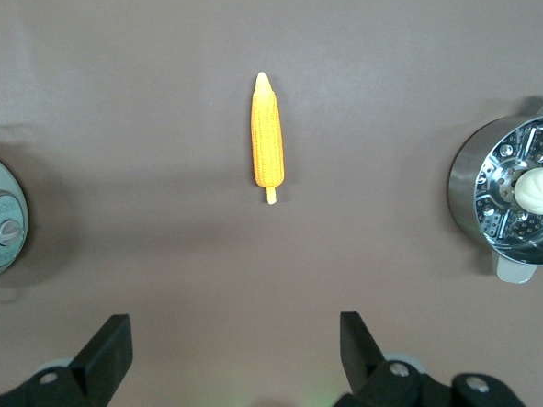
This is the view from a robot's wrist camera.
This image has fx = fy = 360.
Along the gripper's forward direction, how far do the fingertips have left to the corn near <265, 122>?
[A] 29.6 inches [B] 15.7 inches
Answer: B
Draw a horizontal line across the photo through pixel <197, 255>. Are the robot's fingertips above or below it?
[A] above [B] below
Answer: B
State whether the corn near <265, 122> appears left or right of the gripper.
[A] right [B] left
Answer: A
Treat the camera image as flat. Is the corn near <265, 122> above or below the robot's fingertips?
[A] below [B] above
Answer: B
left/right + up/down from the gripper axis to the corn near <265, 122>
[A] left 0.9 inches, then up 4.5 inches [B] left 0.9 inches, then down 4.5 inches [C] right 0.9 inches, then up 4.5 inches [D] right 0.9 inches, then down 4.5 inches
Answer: C
